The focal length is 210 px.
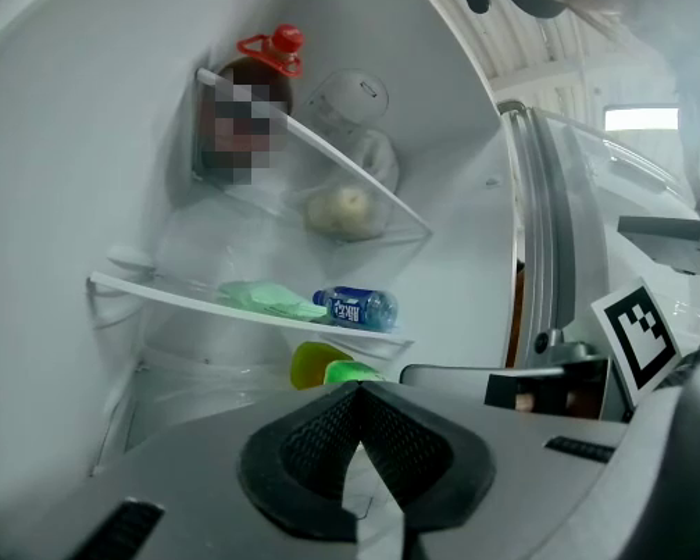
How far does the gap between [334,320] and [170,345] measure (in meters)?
0.327

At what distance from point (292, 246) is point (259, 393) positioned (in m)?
0.340

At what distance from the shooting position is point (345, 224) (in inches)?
16.91

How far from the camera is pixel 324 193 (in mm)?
401

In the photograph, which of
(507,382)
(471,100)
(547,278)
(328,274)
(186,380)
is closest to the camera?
(507,382)

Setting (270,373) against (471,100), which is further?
(270,373)

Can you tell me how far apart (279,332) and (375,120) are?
50.5 centimetres

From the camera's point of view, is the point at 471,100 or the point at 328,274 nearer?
the point at 471,100

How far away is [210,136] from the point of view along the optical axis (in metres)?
0.216

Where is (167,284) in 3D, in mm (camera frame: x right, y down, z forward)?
(-336, 8, 319)

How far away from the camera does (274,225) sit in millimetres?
452

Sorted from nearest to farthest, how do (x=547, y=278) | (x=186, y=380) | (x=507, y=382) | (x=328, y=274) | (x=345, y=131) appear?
1. (x=507, y=382)
2. (x=547, y=278)
3. (x=186, y=380)
4. (x=345, y=131)
5. (x=328, y=274)

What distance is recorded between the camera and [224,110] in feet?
0.568

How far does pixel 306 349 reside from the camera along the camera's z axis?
421 millimetres

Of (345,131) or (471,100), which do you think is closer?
(471,100)

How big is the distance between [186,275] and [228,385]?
0.232 m

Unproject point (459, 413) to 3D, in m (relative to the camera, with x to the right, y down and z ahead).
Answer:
(0.041, 0.052, 0.067)

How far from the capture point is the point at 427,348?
0.327 meters

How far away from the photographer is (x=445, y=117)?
323 mm

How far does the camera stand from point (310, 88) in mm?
304

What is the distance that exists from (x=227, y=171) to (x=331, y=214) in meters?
0.210

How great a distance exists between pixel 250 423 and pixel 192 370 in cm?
40.3

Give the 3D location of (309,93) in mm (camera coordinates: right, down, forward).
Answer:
(-81, -351, 316)
